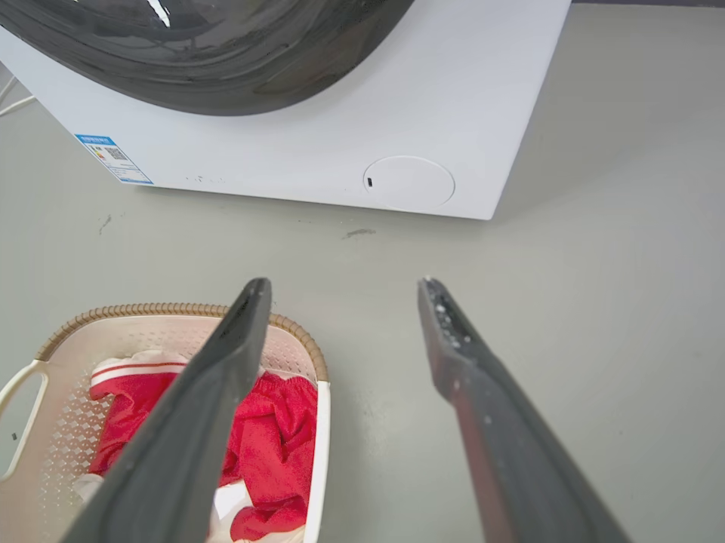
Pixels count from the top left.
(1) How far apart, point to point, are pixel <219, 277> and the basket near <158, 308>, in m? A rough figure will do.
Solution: I'd say 0.20 metres.
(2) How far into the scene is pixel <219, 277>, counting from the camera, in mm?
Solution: Looks like 557 millimetres.
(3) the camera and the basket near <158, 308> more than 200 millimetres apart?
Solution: Yes.
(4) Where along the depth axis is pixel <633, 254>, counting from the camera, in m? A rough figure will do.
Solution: Approximately 0.50 metres.
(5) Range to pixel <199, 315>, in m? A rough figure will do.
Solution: Around 0.36 metres.
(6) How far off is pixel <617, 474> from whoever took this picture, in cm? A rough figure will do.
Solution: Roughly 39 centimetres from the viewpoint.
